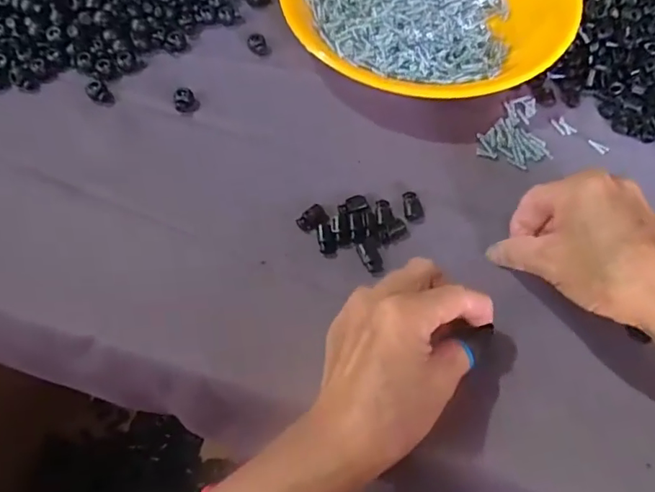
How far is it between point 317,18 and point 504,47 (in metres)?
0.158

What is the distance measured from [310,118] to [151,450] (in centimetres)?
61.7

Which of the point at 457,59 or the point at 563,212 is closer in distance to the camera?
the point at 563,212

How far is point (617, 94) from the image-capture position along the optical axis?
1.374 ft

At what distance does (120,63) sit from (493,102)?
12.20 inches

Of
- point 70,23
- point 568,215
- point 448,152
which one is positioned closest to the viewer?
point 568,215

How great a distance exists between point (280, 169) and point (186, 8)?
0.603 feet

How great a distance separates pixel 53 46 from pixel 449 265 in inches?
14.55

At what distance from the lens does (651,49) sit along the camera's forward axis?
1.374 feet

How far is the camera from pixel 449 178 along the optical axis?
0.389 metres

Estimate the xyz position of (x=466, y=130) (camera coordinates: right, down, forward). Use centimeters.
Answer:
(11.4, -9.4, 43.0)

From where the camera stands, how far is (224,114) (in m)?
0.428

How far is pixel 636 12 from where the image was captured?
42.0cm

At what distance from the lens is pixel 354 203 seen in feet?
1.232

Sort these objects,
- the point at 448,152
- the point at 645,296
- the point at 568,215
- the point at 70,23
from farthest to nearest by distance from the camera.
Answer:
the point at 70,23 → the point at 448,152 → the point at 568,215 → the point at 645,296

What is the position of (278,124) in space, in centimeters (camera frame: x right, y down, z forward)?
(-3.9, -9.7, 42.4)

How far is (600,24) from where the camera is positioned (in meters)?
0.426

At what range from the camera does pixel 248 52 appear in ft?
1.505

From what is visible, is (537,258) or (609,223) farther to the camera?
(537,258)

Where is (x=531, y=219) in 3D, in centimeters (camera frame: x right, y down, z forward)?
(13.6, -1.7, 34.6)

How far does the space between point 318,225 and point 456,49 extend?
18.8 cm

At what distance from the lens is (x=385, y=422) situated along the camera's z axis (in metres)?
0.258
